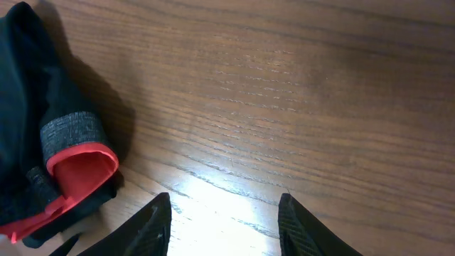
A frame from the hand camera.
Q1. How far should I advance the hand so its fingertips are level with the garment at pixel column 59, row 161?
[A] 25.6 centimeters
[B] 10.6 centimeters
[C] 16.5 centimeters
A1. [B] 10.6 centimeters

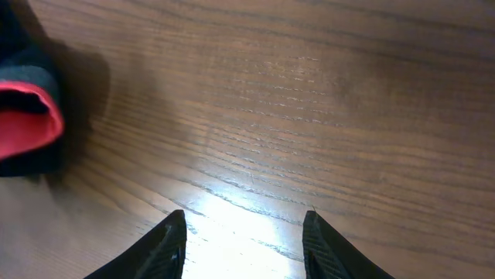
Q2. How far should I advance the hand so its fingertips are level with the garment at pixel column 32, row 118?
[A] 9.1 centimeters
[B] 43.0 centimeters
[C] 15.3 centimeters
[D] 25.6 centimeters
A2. [C] 15.3 centimeters

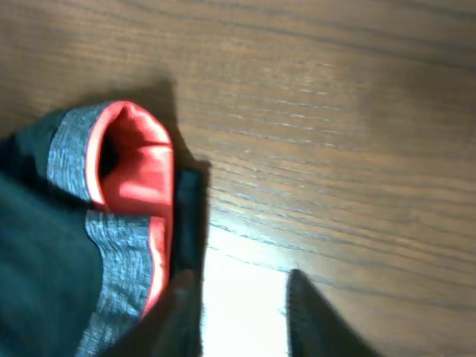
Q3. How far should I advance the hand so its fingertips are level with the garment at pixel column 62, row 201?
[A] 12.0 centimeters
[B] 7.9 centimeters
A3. [A] 12.0 centimeters

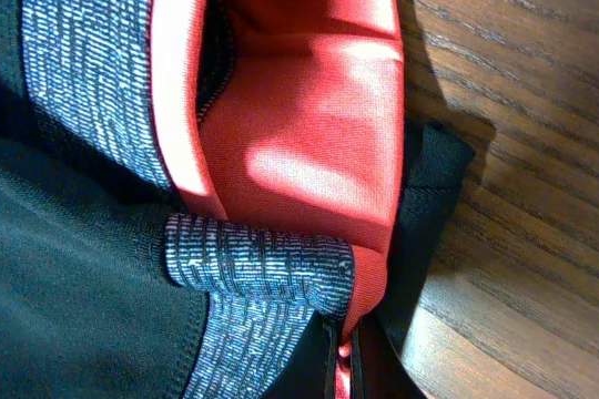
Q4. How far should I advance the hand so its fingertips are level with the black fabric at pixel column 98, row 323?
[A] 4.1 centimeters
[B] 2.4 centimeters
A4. [B] 2.4 centimeters

